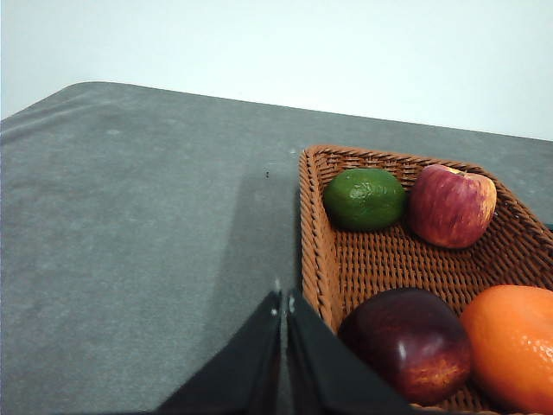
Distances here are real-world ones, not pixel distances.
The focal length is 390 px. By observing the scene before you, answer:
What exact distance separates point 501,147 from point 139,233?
614 millimetres

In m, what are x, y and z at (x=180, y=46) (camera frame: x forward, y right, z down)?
(0.677, -0.184, -0.276)

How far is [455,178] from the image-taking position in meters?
0.33

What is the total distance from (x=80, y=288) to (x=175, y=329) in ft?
0.26

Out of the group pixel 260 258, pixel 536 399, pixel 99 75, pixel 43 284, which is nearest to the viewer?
pixel 536 399

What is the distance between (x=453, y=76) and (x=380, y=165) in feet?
1.30

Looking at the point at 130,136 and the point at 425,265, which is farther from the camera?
the point at 130,136

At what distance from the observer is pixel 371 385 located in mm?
75

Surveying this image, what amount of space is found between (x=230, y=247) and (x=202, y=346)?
0.11 m

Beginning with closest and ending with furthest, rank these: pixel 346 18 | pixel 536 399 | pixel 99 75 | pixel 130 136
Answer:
pixel 536 399
pixel 130 136
pixel 346 18
pixel 99 75

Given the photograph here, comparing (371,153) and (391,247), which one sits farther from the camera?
(371,153)

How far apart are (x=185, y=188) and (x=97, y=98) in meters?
0.33

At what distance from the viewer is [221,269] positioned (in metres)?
0.32

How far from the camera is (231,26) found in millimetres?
660

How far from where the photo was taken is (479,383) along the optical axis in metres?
0.22

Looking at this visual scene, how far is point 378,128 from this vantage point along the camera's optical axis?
27.10 inches

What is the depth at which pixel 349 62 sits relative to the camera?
27.06 inches

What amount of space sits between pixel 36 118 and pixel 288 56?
39.7 cm

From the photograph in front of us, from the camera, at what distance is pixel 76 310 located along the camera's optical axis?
0.26 meters

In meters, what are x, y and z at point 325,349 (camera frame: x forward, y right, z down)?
(0.088, 0.008, 0.032)

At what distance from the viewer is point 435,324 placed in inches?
7.87

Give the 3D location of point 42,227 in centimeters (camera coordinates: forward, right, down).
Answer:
(33.2, -20.6, 1.8)

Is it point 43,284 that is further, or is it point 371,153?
point 371,153
